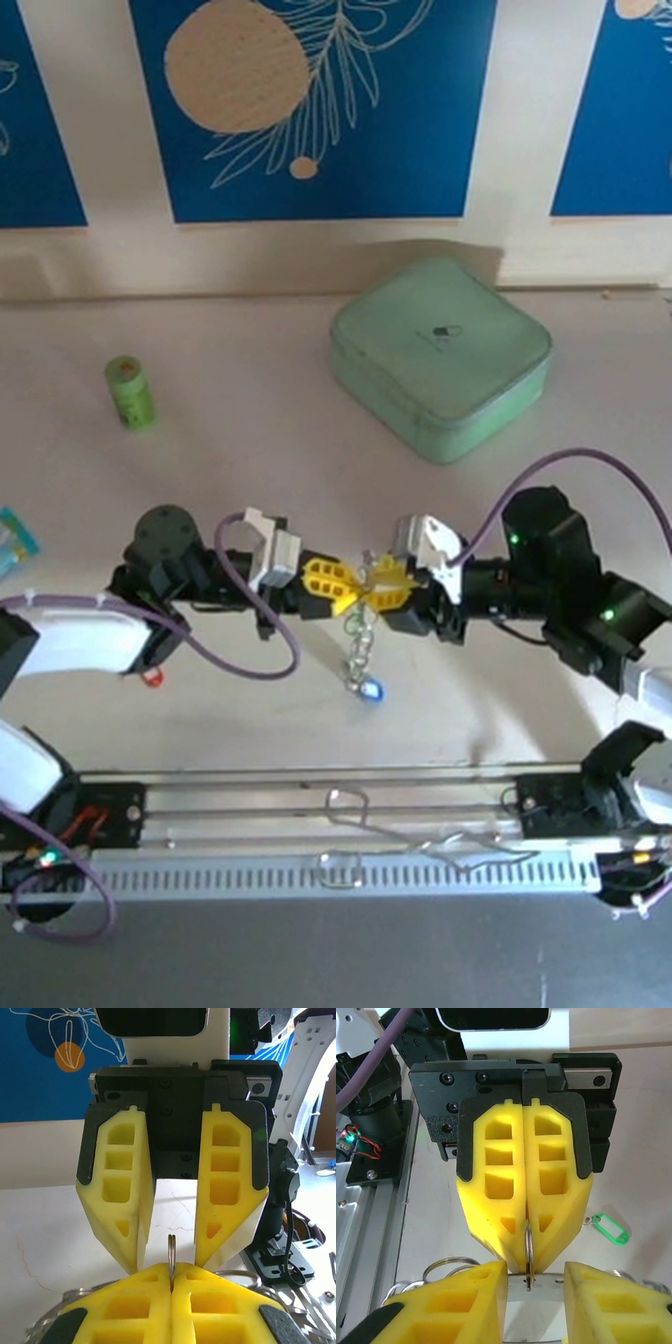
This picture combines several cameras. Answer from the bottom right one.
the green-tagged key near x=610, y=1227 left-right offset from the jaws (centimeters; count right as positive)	9.0
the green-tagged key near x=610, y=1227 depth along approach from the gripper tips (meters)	0.199
